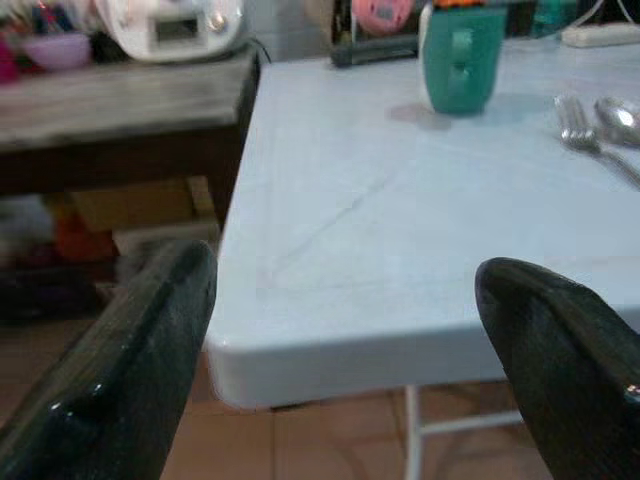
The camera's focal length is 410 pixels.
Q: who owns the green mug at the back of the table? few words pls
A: Can't tell from the photo.
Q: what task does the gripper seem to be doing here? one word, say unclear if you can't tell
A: Unclear
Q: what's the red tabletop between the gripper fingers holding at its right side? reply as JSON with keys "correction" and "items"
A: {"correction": "the tabletop is white, not red", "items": ["fork", "spoon"]}
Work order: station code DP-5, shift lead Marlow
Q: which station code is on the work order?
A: The station code is DP-5.
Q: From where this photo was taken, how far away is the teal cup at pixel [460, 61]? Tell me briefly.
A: Roughly 37.3 centimetres from the viewpoint.
